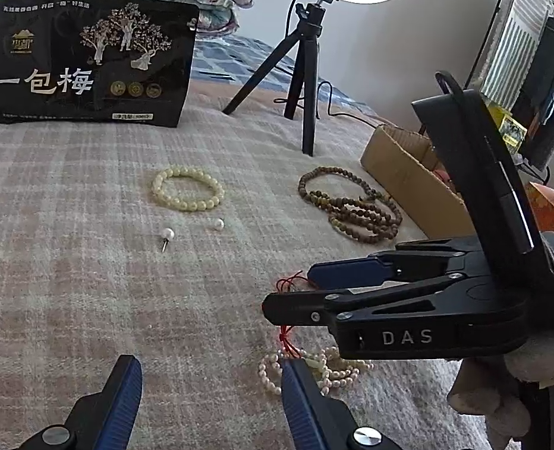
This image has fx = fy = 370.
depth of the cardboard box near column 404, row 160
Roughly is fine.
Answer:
The distance between the lens and the cardboard box near column 404, row 160 is 41 centimetres.
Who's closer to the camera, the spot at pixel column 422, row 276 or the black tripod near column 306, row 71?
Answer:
Between the spot at pixel column 422, row 276 and the black tripod near column 306, row 71, the one closer to the camera is the spot at pixel column 422, row 276.
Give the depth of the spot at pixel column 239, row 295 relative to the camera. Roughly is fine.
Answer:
The range from the camera to the spot at pixel column 239, row 295 is 23 centimetres.
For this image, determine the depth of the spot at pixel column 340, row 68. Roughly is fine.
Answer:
The spot at pixel column 340, row 68 lies at roughly 192 centimetres from the camera.
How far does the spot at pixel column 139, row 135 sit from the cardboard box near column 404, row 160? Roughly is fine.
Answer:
Measured in 3D, the distance from the cardboard box near column 404, row 160 to the spot at pixel column 139, row 135 is 30 centimetres.
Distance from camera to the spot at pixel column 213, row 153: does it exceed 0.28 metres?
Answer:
yes
